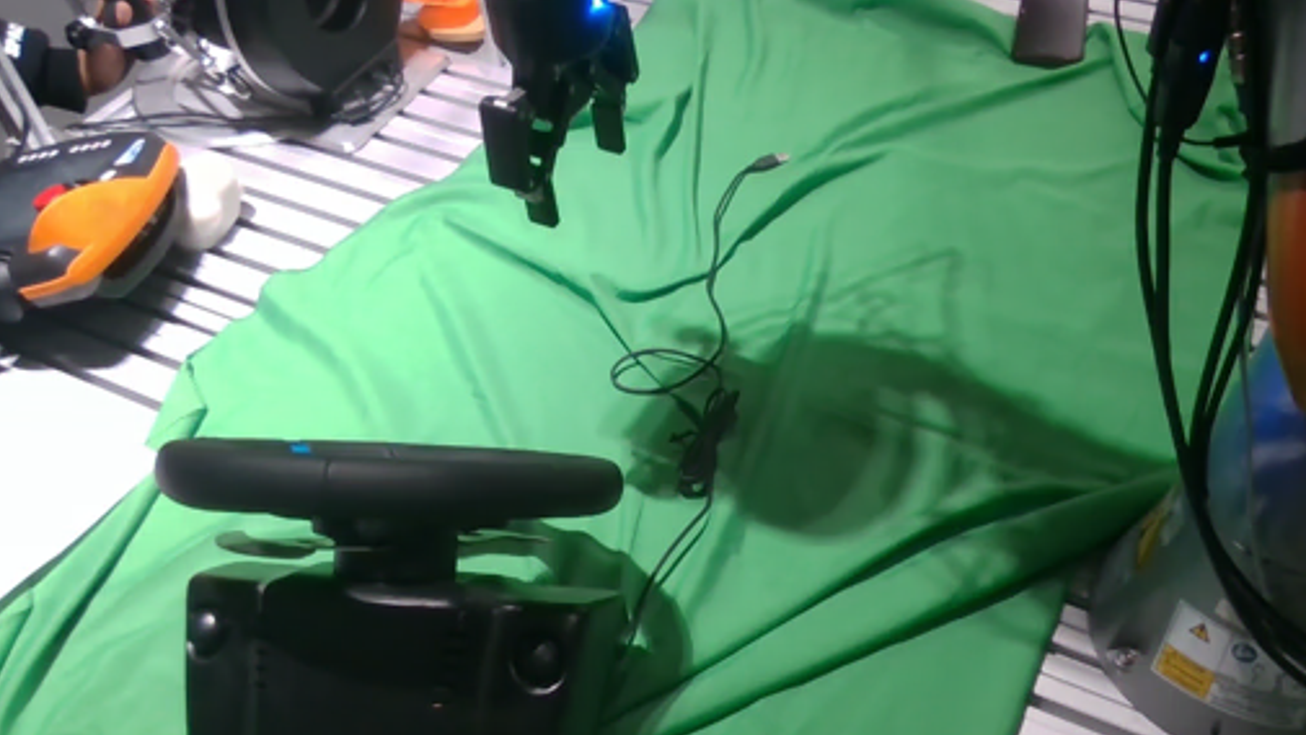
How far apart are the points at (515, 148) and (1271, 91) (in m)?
0.432
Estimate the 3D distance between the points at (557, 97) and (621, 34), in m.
0.081
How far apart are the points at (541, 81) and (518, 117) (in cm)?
3.2
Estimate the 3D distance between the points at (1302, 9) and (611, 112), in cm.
48.0
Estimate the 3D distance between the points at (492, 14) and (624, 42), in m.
0.115
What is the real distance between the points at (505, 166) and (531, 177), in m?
0.020
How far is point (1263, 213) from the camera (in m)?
0.521
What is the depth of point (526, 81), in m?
0.741
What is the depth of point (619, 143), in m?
0.855
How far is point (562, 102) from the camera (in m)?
0.757
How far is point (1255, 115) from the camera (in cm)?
52.0
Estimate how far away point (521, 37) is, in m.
0.718
